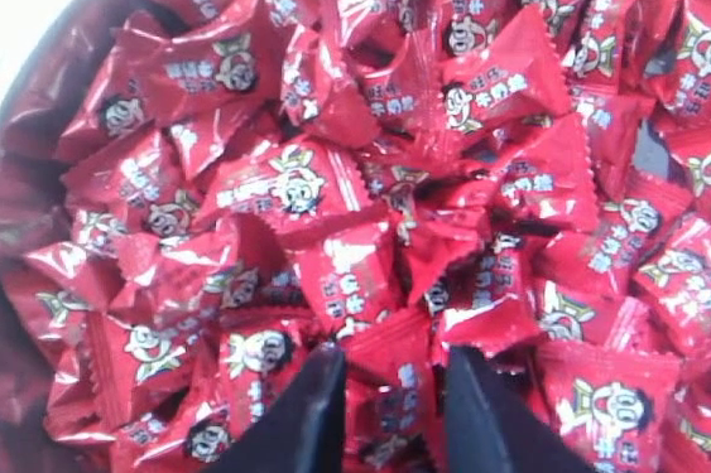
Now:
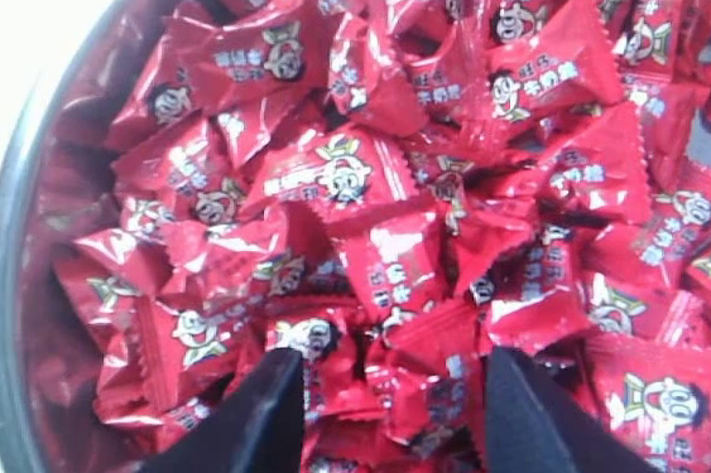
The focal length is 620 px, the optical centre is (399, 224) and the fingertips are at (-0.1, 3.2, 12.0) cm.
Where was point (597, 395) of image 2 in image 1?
[548, 401]
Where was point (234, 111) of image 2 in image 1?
[187, 122]
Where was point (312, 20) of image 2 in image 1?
[264, 32]
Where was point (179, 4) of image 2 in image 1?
[130, 15]
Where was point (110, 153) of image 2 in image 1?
[60, 165]
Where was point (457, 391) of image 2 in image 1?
[410, 400]
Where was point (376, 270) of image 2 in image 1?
[330, 281]
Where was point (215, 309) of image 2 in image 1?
[166, 323]
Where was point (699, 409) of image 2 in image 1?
[644, 413]
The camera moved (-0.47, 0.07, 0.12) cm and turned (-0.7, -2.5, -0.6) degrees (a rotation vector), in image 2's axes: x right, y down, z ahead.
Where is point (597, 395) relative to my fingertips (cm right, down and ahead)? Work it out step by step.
Same point in image 1: (548, 401)
Lens distortion: small
Corrected for the turn = (548, 401) rotated by (0.7, 2.5, 0.6) degrees = (575, 397)
Parallax in x = 575 - 597 = -22 px
Pixels from centre = 575 - 399 = 176 px
Depth = (focal length * move right - pixels from centre * move ahead) / parallax = (620 * (-0.47) - 176 * 0.12) / (-22) = (-291.4 - 21.12) / (-22) = -312.52 / (-22) = 14.2 cm
Right of the camera = (x - centre x) * depth / focal length = (597 - 399) * 14.2 / 620 = 4.5 cm
Down from the camera = (y - centre y) * depth / focal length = (395 - 224) * 14.2 / 620 = 3.9 cm
From the fingertips = (right, down, depth) - fingertips = (4.5, 3.9, 14.2) - (-0.1, 3.2, 12.0) = (4.6, 0.7, 2.2) cm
Between the fingers? no
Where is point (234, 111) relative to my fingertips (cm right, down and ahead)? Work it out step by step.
Same point in image 1: (187, 122)
Lens distortion: small, but the point shifts too little to triangulate reliably
Estimated depth ~ 17.4 cm
Right of the camera = (x - centre x) * depth / focal length = (234 - 399) * 17.4 / 620 = -4.6 cm
Down from the camera = (y - centre y) * depth / focal length = (111 - 224) * 17.4 / 620 = -3.2 cm
From the fingertips = (right, down, depth) - fingertips = (-4.6, -3.2, 17.4) - (-0.1, 3.2, 12.0) = (-4.5, -6.4, 5.4) cm
Between the fingers? no
